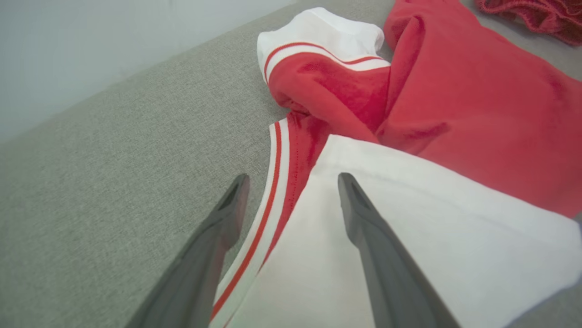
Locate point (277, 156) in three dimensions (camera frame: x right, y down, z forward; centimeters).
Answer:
(-1.0, -1.2, 15.4)

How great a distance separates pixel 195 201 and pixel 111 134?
0.107 meters

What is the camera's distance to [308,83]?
13.6cm

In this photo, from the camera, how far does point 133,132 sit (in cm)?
17.7

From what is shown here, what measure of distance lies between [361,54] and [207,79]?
0.143 metres

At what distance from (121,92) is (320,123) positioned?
201 mm

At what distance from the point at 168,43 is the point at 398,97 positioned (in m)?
0.389

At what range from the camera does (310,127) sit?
0.156 meters

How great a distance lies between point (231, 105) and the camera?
7.40 inches

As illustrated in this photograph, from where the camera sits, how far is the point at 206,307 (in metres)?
0.066

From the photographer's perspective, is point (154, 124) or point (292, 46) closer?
point (292, 46)

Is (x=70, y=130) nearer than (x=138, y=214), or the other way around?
(x=138, y=214)

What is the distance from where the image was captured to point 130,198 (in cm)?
14.6

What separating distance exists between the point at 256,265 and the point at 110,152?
5.84 inches

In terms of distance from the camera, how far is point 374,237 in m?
0.073

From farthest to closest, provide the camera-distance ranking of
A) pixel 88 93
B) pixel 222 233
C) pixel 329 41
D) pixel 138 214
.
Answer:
pixel 88 93, pixel 329 41, pixel 138 214, pixel 222 233

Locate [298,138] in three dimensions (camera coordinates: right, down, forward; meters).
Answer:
(0.005, -0.025, 0.154)

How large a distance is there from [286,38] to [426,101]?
11.1 centimetres

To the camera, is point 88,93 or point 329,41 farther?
point 88,93

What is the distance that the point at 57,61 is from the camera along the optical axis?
28.3 centimetres

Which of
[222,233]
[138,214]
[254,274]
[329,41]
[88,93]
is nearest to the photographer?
[222,233]

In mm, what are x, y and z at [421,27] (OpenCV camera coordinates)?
(112, -126, 182)

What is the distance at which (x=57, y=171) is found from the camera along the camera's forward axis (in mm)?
160
